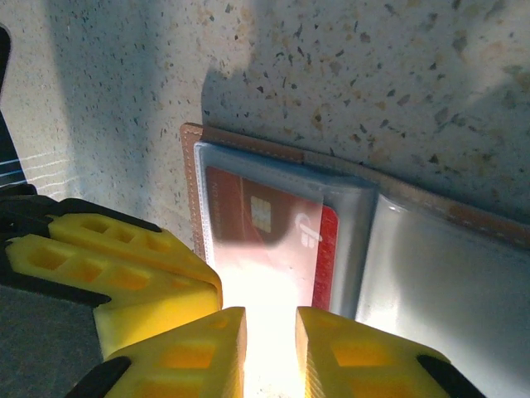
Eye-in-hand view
Using clock directions with 12 straight ahead, is the brown cover at 498,227 nearer 3 o'clock or 9 o'clock for someone behind the camera facing the same way?
3 o'clock.
Is the brown cover at 498,227 less or more of a hazard to an arm working on the left side of the view than to one on the right?
Less.
